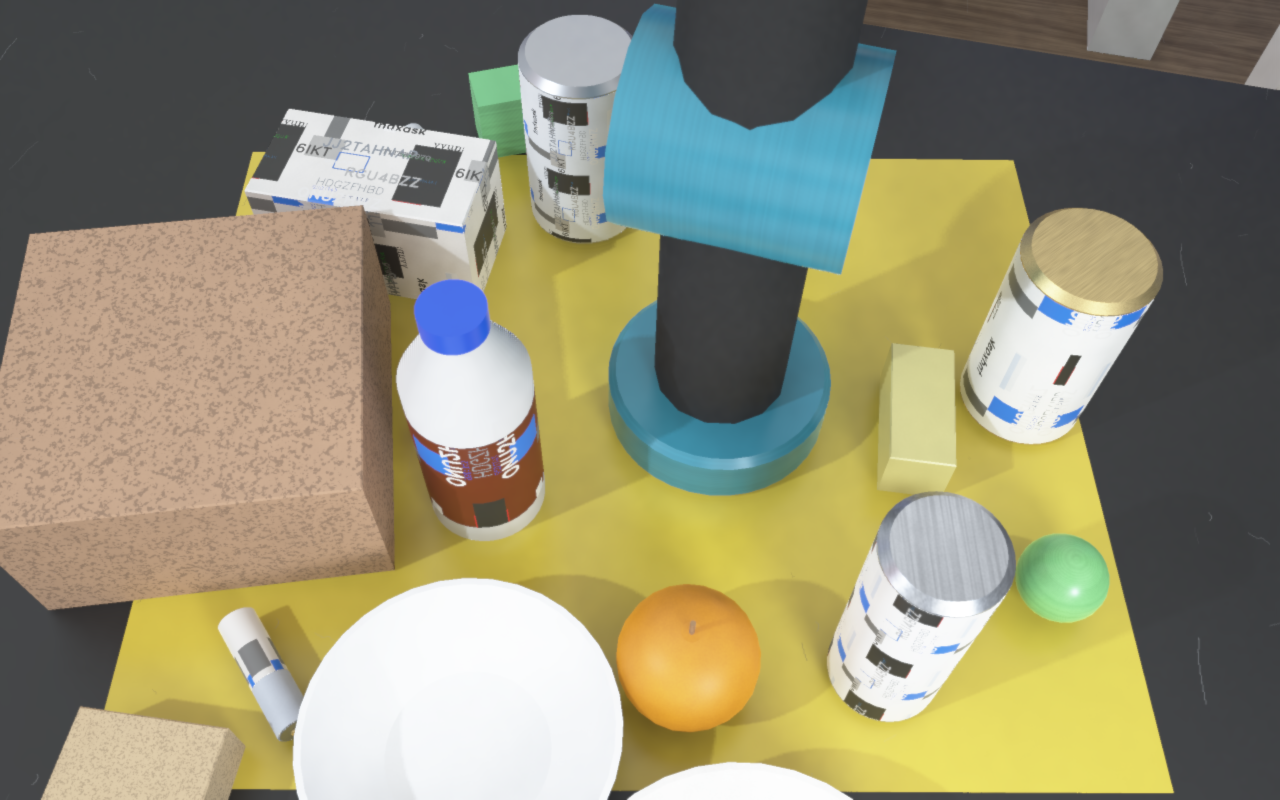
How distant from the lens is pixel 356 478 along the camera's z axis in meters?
0.496

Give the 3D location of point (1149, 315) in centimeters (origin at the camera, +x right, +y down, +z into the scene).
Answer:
(30.0, -5.0, 66.2)

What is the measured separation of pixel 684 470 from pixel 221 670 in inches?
9.58

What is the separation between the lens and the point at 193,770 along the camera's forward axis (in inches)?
18.94

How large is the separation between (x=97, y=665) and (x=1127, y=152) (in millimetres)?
677

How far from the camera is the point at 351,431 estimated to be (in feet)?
1.672

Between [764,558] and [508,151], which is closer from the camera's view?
[764,558]

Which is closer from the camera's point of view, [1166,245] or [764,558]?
[764,558]

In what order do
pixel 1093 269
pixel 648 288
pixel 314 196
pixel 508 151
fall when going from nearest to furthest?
pixel 1093 269
pixel 314 196
pixel 648 288
pixel 508 151

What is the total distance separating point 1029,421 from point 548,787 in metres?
0.306

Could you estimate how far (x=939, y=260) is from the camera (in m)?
0.682

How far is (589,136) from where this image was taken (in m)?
0.608

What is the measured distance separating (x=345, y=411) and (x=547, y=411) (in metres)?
0.133

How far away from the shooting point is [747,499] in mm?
590

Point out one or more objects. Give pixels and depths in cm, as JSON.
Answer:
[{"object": "block", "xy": [916, 420], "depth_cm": 57.8}, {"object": "can", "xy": [1058, 323], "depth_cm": 52.4}]

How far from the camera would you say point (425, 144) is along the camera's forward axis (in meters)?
0.628

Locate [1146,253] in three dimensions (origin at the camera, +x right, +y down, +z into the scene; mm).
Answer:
(237, -69, 527)

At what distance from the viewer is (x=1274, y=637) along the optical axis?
0.552 meters
